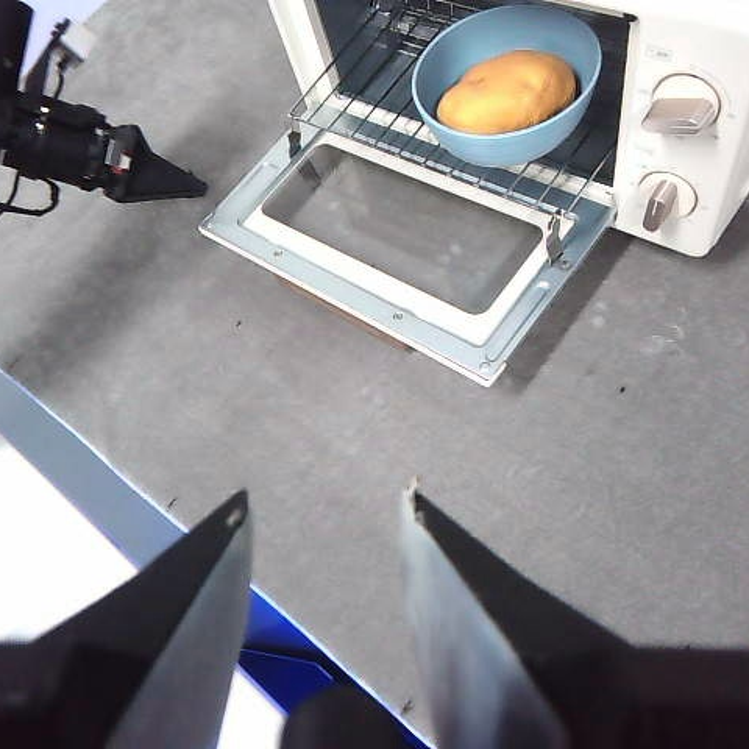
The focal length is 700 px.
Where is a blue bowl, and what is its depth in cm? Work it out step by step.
Position in the image: (487, 35)
Edges: (412, 86), (593, 86)
Apparent size = 593 - 412 = 181 px
Real size ≈ 11.8 cm
Depth = focal length · real size / apparent size = 700 · 11.8 / 181 = 45.6 cm
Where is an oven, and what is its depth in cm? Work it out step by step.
Position in the image: (448, 253)
Edges: (231, 192), (748, 192)
Apparent size = 748 - 231 = 517 px
Real size ≈ 39.7 cm
Depth = focal length · real size / apparent size = 700 · 39.7 / 517 = 53.8 cm
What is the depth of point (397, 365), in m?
0.54
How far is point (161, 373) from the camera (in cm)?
58.9
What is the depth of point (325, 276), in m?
0.56
